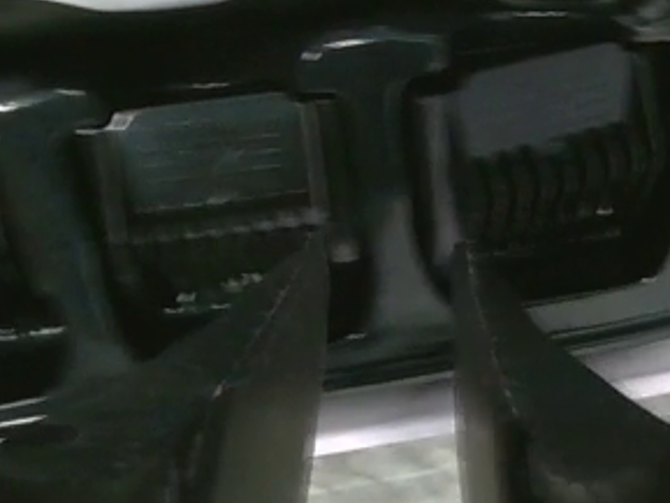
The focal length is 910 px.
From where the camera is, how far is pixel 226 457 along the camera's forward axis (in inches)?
3.17

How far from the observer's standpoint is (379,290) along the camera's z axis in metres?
0.180

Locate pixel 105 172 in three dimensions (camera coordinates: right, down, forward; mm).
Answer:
(-41, -15, 169)

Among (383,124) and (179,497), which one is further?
(383,124)

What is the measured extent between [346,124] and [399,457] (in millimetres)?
137

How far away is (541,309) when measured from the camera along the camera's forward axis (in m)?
0.184

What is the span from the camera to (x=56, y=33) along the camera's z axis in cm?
15.8

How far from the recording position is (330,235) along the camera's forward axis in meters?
0.176

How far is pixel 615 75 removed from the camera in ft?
0.541

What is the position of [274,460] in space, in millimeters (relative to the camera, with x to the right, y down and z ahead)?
(-6, 23, 104)

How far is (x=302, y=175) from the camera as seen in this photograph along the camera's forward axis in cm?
17.0

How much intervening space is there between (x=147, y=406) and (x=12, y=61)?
3.80 inches

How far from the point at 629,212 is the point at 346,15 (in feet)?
0.224

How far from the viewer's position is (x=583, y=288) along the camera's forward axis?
0.182m

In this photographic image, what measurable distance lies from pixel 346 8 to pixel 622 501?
0.129 m

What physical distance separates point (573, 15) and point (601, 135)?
0.024m

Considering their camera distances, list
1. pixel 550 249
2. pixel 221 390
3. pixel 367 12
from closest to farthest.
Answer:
pixel 221 390 → pixel 367 12 → pixel 550 249

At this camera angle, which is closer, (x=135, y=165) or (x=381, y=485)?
(x=135, y=165)

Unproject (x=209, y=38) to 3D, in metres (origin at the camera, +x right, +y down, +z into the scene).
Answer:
(-0.022, -0.037, 0.159)

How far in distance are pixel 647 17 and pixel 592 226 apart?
42 millimetres

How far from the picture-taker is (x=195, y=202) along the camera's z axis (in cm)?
17.3

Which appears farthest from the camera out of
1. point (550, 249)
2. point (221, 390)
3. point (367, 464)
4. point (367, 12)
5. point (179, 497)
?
point (367, 464)

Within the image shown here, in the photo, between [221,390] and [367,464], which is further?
[367,464]
